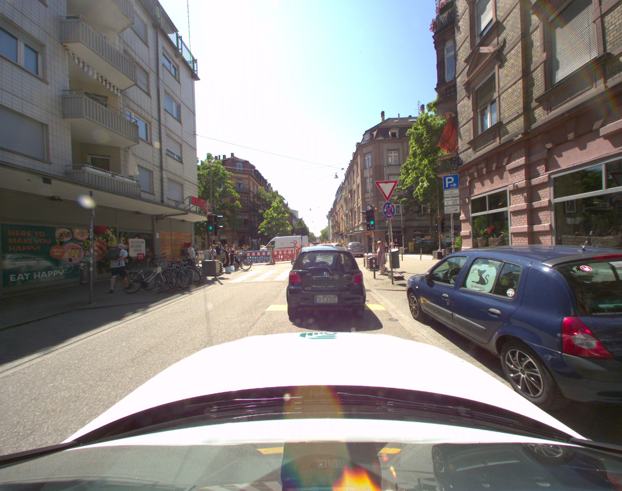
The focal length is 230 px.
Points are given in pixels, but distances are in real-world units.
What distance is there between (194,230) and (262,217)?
30831 millimetres

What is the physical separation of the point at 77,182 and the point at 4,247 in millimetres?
2852

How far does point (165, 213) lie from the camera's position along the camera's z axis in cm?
1373

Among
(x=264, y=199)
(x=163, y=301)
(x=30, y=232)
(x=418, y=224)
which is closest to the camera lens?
(x=163, y=301)

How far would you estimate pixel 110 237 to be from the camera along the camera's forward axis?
10919 millimetres

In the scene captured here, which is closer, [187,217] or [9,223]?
[9,223]

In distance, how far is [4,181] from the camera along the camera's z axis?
6670 millimetres

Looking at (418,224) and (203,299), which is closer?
(203,299)

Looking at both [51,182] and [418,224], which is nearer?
[51,182]

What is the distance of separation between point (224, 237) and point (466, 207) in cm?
4329

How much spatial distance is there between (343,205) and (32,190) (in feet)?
179

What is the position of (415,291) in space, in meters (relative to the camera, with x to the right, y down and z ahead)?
(1.92, 0.91, 4.49)

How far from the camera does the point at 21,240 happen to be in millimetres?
7595

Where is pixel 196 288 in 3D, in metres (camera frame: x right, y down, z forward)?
(-4.57, 1.68, 8.96)

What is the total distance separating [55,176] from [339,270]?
879cm

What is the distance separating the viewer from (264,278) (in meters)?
10.6

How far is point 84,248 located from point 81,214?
1.38 metres

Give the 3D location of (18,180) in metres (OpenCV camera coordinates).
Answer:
(-8.56, -1.80, 6.71)

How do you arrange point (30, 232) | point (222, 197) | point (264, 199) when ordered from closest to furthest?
1. point (30, 232)
2. point (222, 197)
3. point (264, 199)

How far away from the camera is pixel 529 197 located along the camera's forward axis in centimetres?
724

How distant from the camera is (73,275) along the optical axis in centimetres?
916

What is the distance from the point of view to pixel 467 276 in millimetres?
3157

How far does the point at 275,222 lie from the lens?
133 feet
